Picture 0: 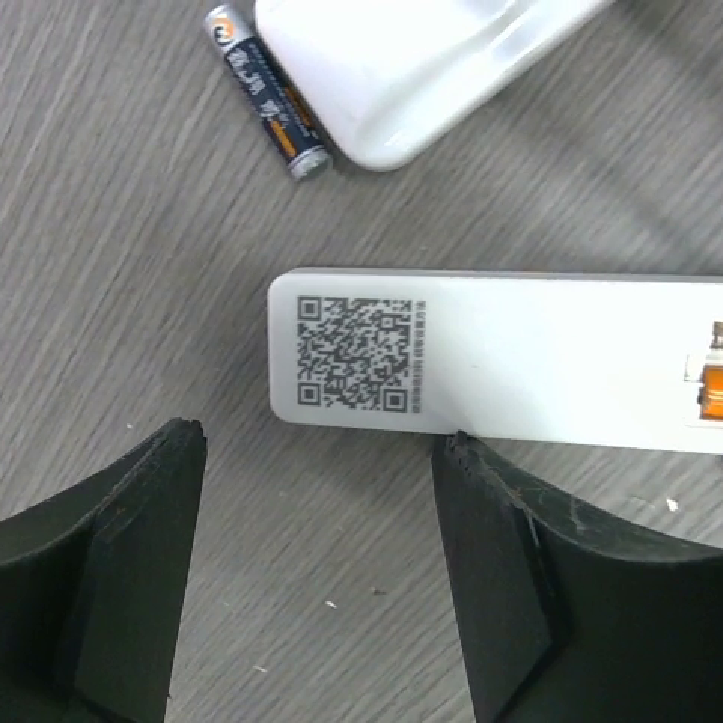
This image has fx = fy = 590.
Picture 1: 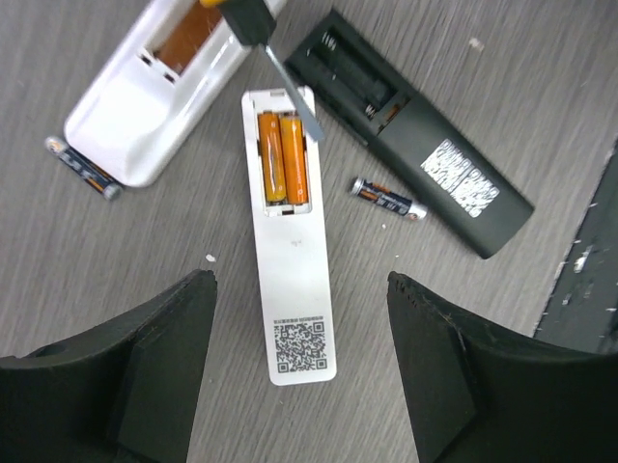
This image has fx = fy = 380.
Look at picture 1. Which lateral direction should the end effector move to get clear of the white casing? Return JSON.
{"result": "right"}
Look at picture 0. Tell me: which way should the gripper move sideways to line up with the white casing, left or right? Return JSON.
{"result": "right"}
